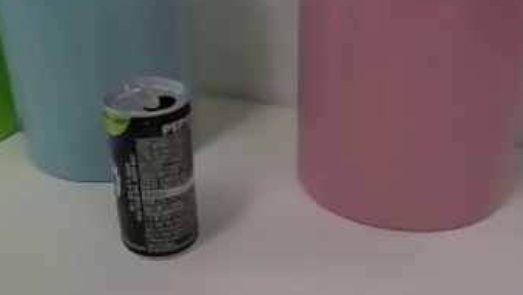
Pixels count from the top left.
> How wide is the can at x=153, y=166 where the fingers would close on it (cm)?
4.8 cm
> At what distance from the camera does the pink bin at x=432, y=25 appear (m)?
0.325 m
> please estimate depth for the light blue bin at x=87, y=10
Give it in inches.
16.1 in
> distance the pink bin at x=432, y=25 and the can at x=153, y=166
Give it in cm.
17.1 cm
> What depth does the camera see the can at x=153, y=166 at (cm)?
35.3 cm
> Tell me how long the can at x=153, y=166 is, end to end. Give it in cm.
11.2 cm
